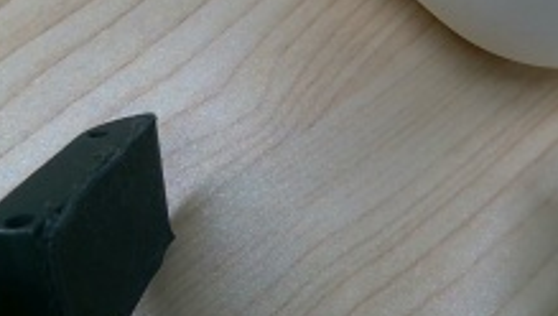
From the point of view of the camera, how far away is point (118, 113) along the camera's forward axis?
120 mm

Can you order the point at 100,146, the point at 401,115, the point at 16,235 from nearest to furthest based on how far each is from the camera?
the point at 16,235 < the point at 100,146 < the point at 401,115

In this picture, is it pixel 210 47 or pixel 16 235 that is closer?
pixel 16 235

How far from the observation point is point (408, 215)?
106 millimetres

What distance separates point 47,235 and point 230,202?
0.150 feet

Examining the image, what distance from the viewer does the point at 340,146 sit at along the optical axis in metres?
0.113

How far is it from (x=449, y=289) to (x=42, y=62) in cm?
9.8

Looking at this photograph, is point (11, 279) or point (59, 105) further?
point (59, 105)

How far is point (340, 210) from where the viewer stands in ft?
0.353

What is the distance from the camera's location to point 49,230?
68 mm

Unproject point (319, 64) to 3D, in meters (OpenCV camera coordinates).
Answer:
(0.009, -0.020, 0.121)

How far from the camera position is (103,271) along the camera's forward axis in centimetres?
7.9

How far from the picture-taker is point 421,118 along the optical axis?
0.114 meters

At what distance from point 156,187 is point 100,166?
0.017 meters

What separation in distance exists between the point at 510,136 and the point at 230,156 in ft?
0.191

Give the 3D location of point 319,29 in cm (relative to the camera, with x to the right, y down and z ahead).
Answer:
(0.9, -2.9, 12.5)

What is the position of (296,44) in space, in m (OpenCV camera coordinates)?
(0.004, -0.025, 0.124)

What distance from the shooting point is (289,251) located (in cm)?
10.5

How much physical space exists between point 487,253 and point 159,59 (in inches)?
3.15

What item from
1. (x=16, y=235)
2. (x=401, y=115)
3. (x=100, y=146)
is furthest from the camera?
(x=401, y=115)

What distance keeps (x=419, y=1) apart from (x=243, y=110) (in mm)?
48

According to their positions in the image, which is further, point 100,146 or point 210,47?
point 210,47

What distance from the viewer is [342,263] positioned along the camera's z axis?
4.07 inches
